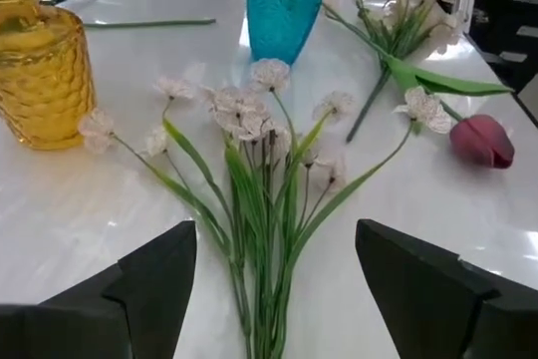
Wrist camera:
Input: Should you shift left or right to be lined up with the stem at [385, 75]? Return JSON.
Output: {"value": "right"}
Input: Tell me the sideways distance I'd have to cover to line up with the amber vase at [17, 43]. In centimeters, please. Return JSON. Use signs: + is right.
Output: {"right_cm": -13.7}
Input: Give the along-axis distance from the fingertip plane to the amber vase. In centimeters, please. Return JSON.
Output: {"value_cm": 9.6}
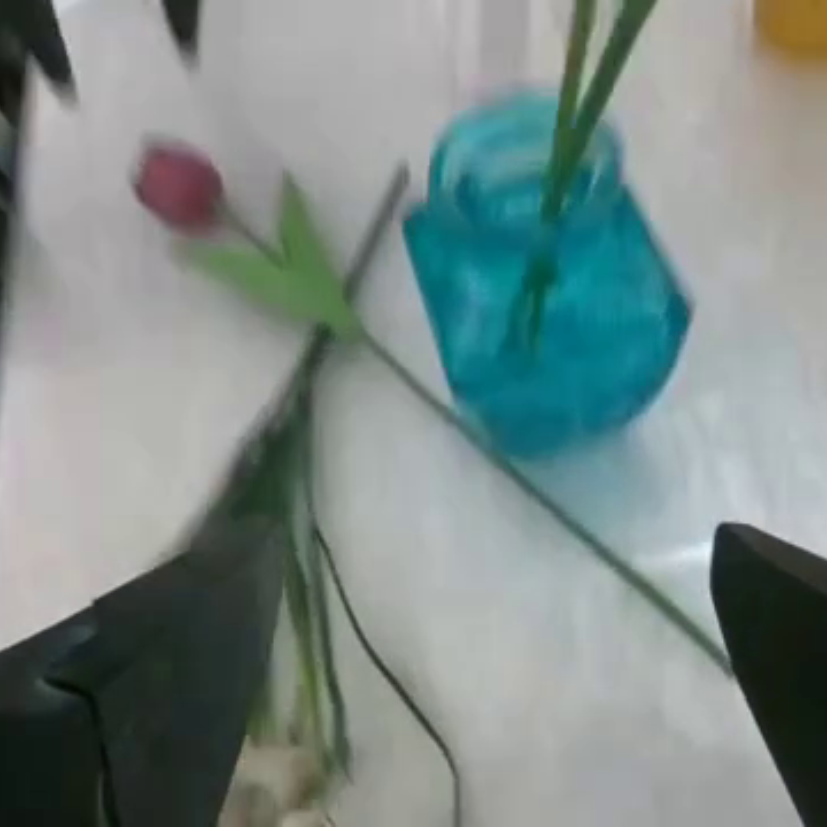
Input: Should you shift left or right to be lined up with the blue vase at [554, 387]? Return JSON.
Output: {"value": "right"}
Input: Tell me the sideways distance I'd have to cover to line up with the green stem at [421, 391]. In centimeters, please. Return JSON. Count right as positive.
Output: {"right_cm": -1.6}
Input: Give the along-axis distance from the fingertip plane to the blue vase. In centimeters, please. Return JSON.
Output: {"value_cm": 9.3}
